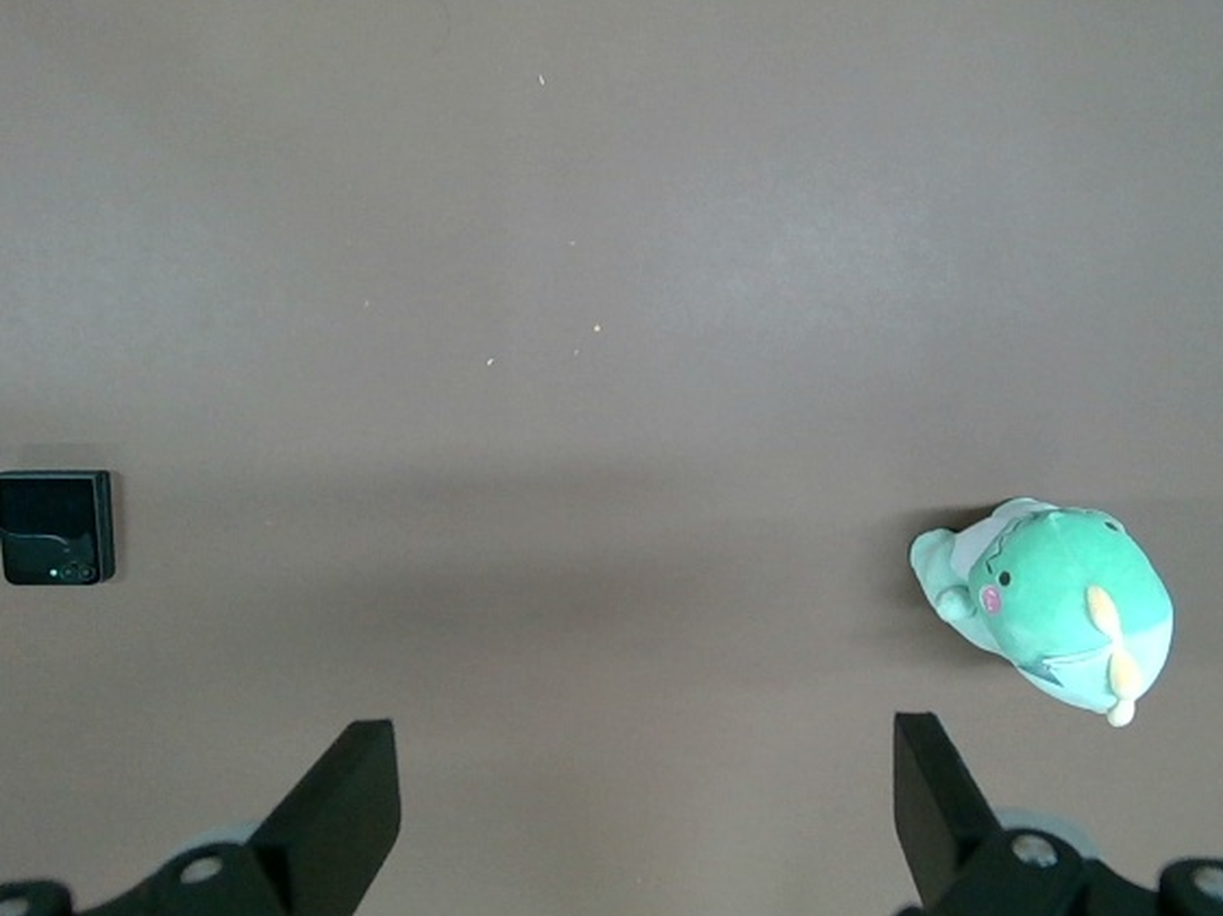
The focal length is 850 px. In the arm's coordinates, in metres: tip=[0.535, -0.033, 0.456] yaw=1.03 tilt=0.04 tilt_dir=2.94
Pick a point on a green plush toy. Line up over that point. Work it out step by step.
Green plush toy: at (1041, 584)
Going straight down, the gripper lands at: (689, 456)
Gap right in the image ~ 0.194 m
Gap up in the image ~ -0.053 m
Image right, in the arm's axes = (cos(yaw), sin(yaw)) = (cos(1.03), sin(1.03)) = (0.515, 0.857)
Image up, in the arm's axes = (-sin(yaw), cos(yaw)) = (-0.857, 0.515)
Move = gap right * image right + gap up * image up = 0.194 * (0.515, 0.857) + (-0.053) * (-0.857, 0.515) = (0.145, 0.139) m
Target = tip + move = (0.535, -0.033) + (0.145, 0.139) = (0.680, 0.106) m
Length of the move = sqrt(0.145**2 + 0.139**2) = 0.201 m
Lined up to begin with (within 0.02 m)? 0.201 >= 0.02, so no
